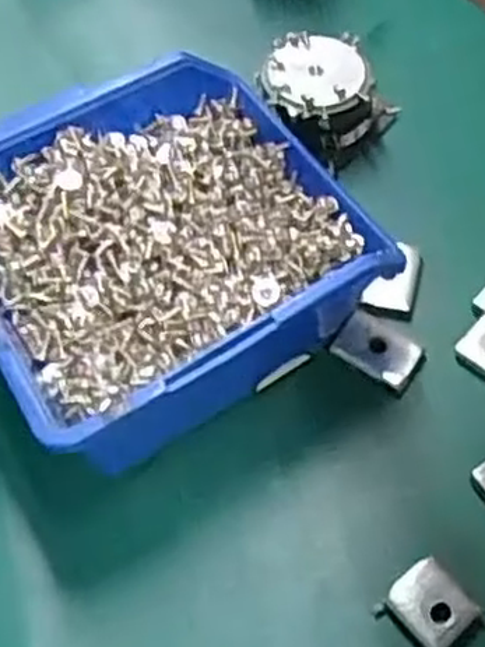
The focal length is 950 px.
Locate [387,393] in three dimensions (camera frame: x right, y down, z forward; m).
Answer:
(0.050, 0.023, 0.323)

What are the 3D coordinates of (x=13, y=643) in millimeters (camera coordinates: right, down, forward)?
(-62, 87, 288)

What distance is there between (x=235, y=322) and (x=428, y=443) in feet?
0.266

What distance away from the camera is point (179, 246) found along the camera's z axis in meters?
0.309

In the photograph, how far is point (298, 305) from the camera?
0.891 feet

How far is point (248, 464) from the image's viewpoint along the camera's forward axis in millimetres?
318

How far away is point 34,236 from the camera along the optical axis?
1.005ft

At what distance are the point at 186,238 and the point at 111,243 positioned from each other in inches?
0.94

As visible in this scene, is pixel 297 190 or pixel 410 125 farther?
pixel 410 125

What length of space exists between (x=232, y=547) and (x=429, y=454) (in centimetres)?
6.9

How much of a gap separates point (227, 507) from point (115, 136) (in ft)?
0.422

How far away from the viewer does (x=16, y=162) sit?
31.2cm

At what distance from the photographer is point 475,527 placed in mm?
300

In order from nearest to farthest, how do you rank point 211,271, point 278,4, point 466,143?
point 211,271, point 466,143, point 278,4

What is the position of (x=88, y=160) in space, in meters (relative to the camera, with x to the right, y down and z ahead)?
(-0.051, -0.054, 0.316)

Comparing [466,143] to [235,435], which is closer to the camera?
[235,435]

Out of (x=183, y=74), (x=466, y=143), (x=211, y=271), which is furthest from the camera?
(x=466, y=143)

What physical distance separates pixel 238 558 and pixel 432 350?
0.306ft

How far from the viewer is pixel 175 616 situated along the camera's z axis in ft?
0.963

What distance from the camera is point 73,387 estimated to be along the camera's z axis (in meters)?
0.284

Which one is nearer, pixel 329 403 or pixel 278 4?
pixel 329 403

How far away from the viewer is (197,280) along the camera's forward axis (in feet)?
0.972

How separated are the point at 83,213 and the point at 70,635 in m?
0.124
